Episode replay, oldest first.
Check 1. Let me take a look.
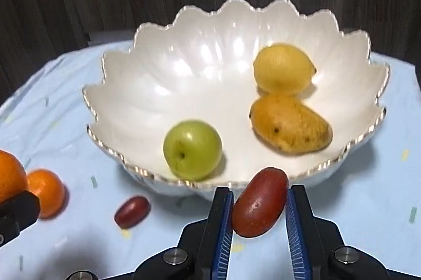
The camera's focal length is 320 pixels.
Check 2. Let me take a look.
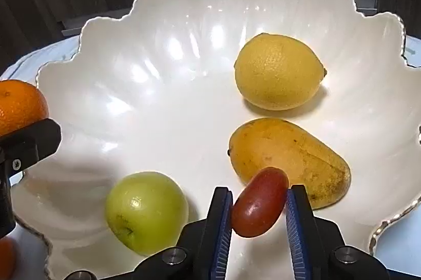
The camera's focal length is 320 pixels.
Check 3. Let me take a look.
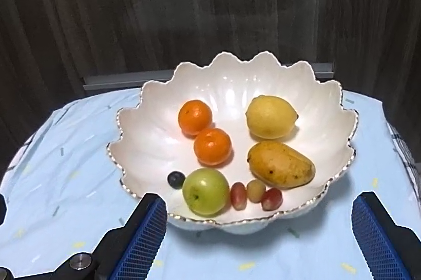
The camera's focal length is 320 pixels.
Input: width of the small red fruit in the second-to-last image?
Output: Probably around 17 mm.
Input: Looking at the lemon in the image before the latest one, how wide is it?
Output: I'd put it at 61 mm.
